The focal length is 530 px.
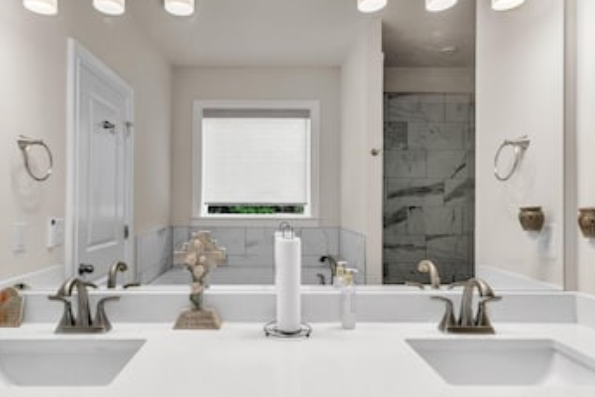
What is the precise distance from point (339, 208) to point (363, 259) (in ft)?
0.60

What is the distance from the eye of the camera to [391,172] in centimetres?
172

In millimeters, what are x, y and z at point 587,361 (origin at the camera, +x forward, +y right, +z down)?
(1363, 724, 409)

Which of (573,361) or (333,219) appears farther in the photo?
(333,219)

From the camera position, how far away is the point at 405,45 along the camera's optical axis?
66.9 inches

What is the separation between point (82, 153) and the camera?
66.0 inches

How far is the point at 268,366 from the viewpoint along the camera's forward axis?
122 centimetres

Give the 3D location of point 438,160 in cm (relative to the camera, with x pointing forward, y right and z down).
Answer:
(173, 45, -12)

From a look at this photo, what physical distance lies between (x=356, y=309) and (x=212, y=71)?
89cm

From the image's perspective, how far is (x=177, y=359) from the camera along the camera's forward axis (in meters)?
1.27

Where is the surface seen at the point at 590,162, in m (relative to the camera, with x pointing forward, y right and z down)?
(1.65, 0.89, -0.11)

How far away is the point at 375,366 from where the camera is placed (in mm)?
1240

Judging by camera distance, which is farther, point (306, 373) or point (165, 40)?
point (165, 40)

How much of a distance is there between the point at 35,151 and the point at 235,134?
640mm

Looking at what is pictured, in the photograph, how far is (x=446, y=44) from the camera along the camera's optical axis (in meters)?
1.71

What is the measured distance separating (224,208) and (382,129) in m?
0.57

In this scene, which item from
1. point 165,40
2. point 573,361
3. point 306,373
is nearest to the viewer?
point 306,373

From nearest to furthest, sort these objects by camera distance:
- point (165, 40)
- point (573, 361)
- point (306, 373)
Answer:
point (306, 373) < point (573, 361) < point (165, 40)

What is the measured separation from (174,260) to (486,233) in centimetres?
101

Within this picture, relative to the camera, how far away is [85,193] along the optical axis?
168 centimetres

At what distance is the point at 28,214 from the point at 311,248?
0.91m

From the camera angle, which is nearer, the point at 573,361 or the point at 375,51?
the point at 573,361

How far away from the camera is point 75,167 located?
1669mm
